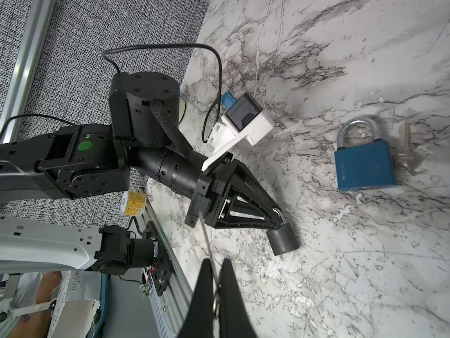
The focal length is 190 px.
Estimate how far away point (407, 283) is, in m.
0.148
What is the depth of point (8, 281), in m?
0.681
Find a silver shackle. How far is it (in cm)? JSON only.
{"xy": [365, 120], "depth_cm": 18.8}
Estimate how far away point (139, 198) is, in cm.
63.5
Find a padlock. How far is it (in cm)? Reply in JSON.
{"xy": [365, 169], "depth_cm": 17.4}
